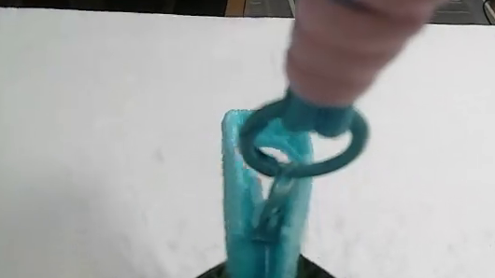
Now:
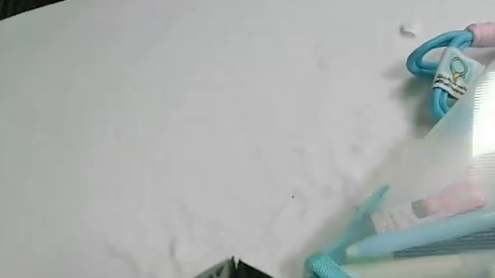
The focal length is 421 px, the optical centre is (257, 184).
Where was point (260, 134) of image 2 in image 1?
[86, 230]
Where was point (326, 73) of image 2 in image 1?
[154, 181]
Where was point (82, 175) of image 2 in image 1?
out of view
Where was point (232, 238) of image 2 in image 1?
out of view
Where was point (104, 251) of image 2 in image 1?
out of view
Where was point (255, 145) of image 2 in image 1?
[80, 241]
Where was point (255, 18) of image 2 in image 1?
[99, 112]
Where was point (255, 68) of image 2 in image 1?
[92, 163]
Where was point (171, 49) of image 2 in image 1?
[8, 123]
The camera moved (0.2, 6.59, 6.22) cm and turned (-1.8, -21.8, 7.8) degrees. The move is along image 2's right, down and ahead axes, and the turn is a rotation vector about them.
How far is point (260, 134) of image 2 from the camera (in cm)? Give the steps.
Same point in image 1: (86, 230)
Lens distortion: small
With the camera's turn undone = (86, 230) rotated by (1.8, 21.8, -7.8) degrees = (261, 224)
Parallax in y = 224 - 134 = 90 px
Pixels from centre = 224 - 184 = 40 px
Depth = (focal length · move down - pixels from centre · move ahead) / parallax = (421 · 6.59 - 40 · 6.22) / 90 = (2774.39 - 248.8) / 90 = 2525.59 / 90 = 28.1 cm
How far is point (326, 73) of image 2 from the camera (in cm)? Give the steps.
Same point in image 1: (154, 181)
Lens distortion: small
With the camera's turn undone = (154, 181) rotated by (1.8, 21.8, -7.8) degrees = (316, 171)
Parallax in y = 171 - 73 = 98 px
Pixels from centre = 171 - 184 = -13 px
Depth = (focal length · move down - pixels from centre · move ahead) / parallax = (421 · 6.59 - (-13) · 6.22) / 98 = (2774.39 - (-80.86)) / 98 = 2855.25 / 98 = 29.1 cm
